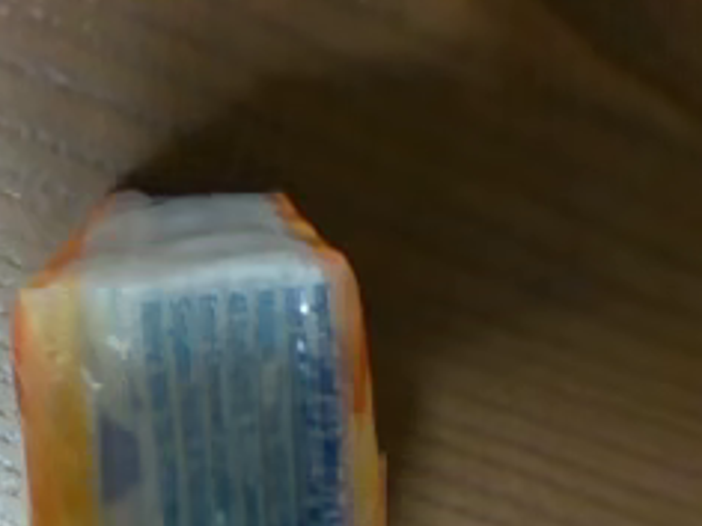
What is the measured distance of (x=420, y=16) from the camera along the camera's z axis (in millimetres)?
124

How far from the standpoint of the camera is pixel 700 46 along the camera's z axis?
133mm

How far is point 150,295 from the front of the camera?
0.074 metres

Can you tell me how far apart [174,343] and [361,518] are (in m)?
0.021

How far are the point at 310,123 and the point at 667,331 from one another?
0.057m

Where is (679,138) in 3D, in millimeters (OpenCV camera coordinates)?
(42, -16, 135)

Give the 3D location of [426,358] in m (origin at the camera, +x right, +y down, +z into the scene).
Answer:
(0.010, 0.013, 0.131)

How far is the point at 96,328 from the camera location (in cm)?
7.3

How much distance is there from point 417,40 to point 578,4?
21mm

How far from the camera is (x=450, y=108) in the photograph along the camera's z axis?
12.7 centimetres

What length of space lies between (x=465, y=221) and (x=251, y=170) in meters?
0.029

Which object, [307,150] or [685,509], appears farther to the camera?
[685,509]

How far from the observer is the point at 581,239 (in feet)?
0.438

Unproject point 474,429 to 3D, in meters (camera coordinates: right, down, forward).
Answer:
(0.016, 0.023, 0.134)

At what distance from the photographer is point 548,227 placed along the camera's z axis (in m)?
0.132

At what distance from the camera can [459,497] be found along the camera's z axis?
13.5 centimetres

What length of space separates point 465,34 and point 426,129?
12 mm

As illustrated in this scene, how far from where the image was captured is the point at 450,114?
127 millimetres
